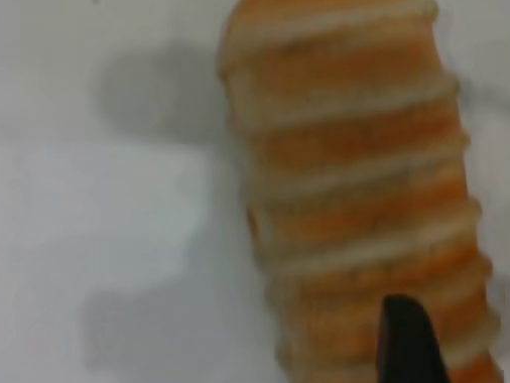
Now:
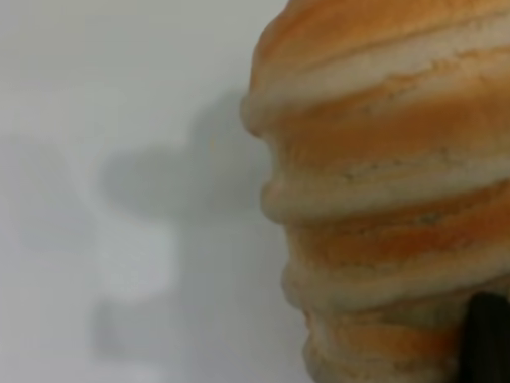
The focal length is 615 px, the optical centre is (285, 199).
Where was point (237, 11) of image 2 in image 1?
out of view
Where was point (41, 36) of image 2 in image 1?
out of view
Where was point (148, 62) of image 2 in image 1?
out of view
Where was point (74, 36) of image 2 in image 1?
out of view
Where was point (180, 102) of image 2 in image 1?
out of view
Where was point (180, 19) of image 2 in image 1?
out of view
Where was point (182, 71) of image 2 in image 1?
out of view
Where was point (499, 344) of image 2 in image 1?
on the gripper
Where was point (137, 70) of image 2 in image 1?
out of view
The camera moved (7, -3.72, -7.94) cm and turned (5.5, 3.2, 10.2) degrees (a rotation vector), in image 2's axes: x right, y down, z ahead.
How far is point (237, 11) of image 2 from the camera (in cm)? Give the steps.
Same point in image 1: out of view, so can't triangulate
Estimated depth ≈ 27.3 cm
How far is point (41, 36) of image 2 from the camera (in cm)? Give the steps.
Same point in image 1: out of view, so can't triangulate
Estimated depth ≈ 25.8 cm
